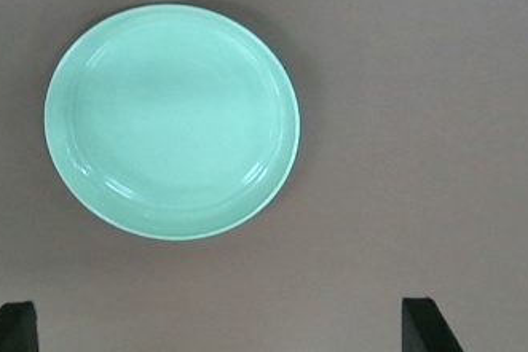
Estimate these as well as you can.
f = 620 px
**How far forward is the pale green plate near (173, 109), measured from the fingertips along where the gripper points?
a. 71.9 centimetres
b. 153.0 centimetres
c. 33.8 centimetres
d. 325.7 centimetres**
c

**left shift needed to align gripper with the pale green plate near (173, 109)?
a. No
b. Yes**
b

